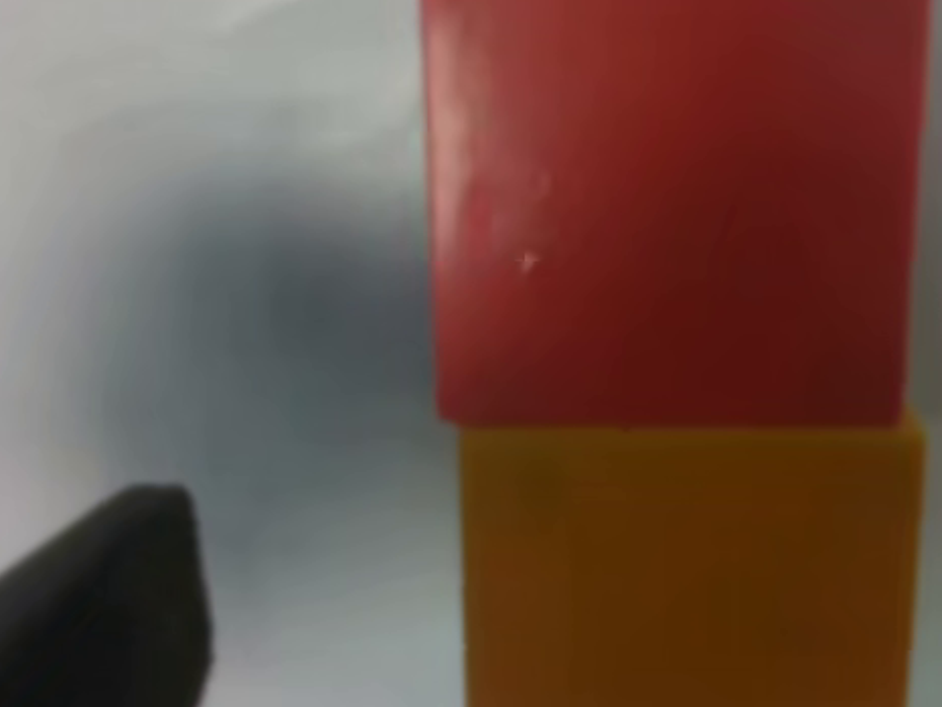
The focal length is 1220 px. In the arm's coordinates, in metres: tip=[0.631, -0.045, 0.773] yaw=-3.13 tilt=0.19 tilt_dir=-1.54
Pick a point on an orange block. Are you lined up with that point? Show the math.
Orange block: pixel (687, 564)
Where the gripper would land: (665, 549)
Offset right in the image ≈ 0.001 m
Offset up in the image ≈ 0.008 m
Image right, in the arm's axes = (cos(yaw), sin(yaw)) = (cos(-3.13), sin(-3.13)) = (-1.000, -0.012)
Image up, in the arm's axes = (-sin(yaw), cos(yaw)) = (0.012, -1.000)
Move = offset right × image right + offset up × image up = 0.001 × (-1.000, -0.012) + 0.008 × (0.012, -1.000) = (-0.001, -0.008) m
Goal = tip + move = (0.631, -0.045) + (-0.001, -0.008) = (0.630, -0.053) m
Length of the move = √((-0.001)² + (-0.008)²) = 0.008 m
Lined up (within 0.02 m)? 0.008 < 0.02, so yes
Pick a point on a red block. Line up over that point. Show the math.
Red block: pixel (673, 177)
Where the gripper would land: (665, 549)
Offset right in the image ≈ 0.000 m
Offset up in the image ≈ 0.040 m
Image right, in the arm's axes = (cos(yaw), sin(yaw)) = (cos(-3.13), sin(-3.13)) = (-1.000, -0.012)
Image up, in the arm's axes = (-sin(yaw), cos(yaw)) = (0.012, -1.000)
Move = offset right × image right + offset up × image up = 0.000 × (-1.000, -0.012) + 0.040 × (0.012, -1.000) = (0.000, -0.040) m
Goal = tip + move = (0.631, -0.045) + (0.000, -0.040) = (0.631, -0.085) m
Length of the move = √(0.000² + (-0.040)²) = 0.040 m
Lined up before the move (within 0.02 m)? 0.040 ≥ 0.02, so no
